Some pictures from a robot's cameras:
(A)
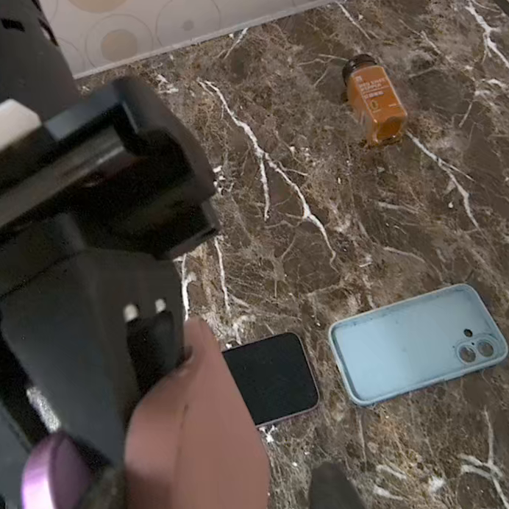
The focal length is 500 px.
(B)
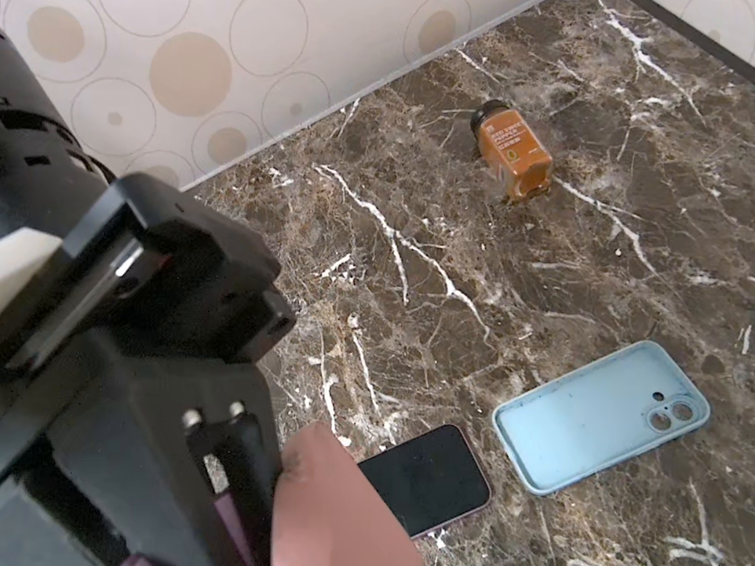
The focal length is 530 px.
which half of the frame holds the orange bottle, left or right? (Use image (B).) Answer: right
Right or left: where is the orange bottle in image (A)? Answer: right
